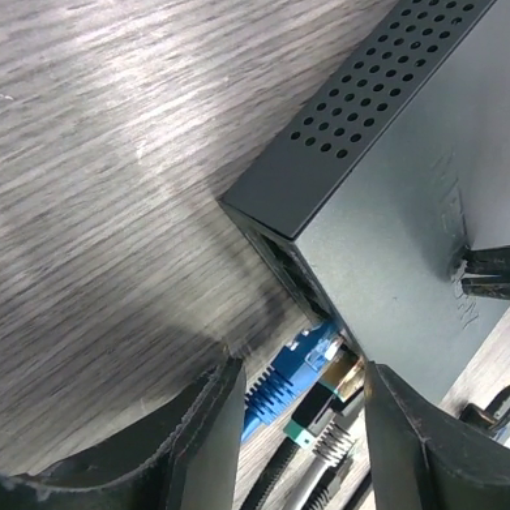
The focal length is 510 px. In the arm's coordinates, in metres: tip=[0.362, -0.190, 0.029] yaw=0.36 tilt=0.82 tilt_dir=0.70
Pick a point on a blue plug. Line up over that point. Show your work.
Blue plug: at (295, 368)
Spot straight below the gripper: (294, 363)
Gap right in the image ≈ -0.001 m
Gap up in the image ≈ -0.002 m
Image right, in the arm's axes = (cos(yaw), sin(yaw)) = (cos(0.36), sin(0.36)) = (0.936, 0.352)
Image up, in the arm's axes = (-sin(yaw), cos(yaw)) = (-0.352, 0.936)
Move = gap right × image right + gap up × image up = -0.001 × (0.936, 0.352) + (-0.002) × (-0.352, 0.936) = (0.000, -0.002) m
Goal = tip + move = (0.362, -0.190) + (0.000, -0.002) = (0.362, -0.192) m
Distance to move = √(0.000² + (-0.002)²) = 0.002 m
Lined up already (within 0.02 m)? 0.002 < 0.02, so yes
